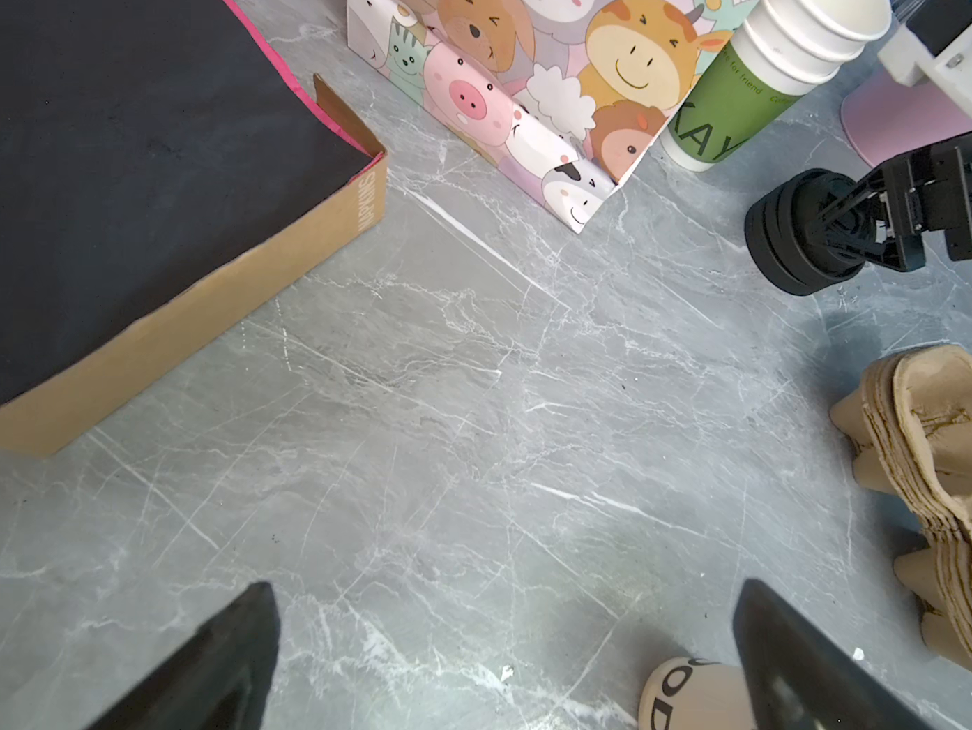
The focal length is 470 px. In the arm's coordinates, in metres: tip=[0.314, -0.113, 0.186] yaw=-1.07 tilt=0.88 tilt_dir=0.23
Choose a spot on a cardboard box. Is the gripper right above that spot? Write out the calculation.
Cardboard box: at (44, 419)
Where the gripper would land: (410, 563)
Error right in the image ≈ -0.156 m
Error up in the image ≈ 0.054 m
Image right, in the arm's axes = (cos(yaw), sin(yaw)) = (cos(-1.07), sin(-1.07)) = (0.480, -0.877)
Image up, in the arm's axes = (-sin(yaw), cos(yaw)) = (0.877, 0.480)
Move = error right × image right + error up × image up = -0.156 × (0.480, -0.877) + 0.054 × (0.877, 0.480) = (-0.028, 0.163) m
Target = tip + move = (0.314, -0.113) + (-0.028, 0.163) = (0.286, 0.050) m
Length of the move = √((-0.028)² + 0.163²) = 0.165 m
Lined up (within 0.02 m)? 0.165 ≥ 0.02, so no
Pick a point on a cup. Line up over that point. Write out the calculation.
Cup: at (695, 712)
Where the gripper would land: (410, 563)
Error right in the image ≈ 0.135 m
Error up in the image ≈ -0.062 m
Image right, in the arm's axes = (cos(yaw), sin(yaw)) = (cos(-1.07), sin(-1.07)) = (0.480, -0.877)
Image up, in the arm's axes = (-sin(yaw), cos(yaw)) = (0.877, 0.480)
Move = error right × image right + error up × image up = 0.135 × (0.480, -0.877) + (-0.062) × (0.877, 0.480) = (0.010, -0.148) m
Target = tip + move = (0.314, -0.113) + (0.010, -0.148) = (0.324, -0.261) m
Length of the move = √(0.010² + (-0.148)²) = 0.148 m
Lined up before the move (within 0.02 m)? 0.148 ≥ 0.02, so no
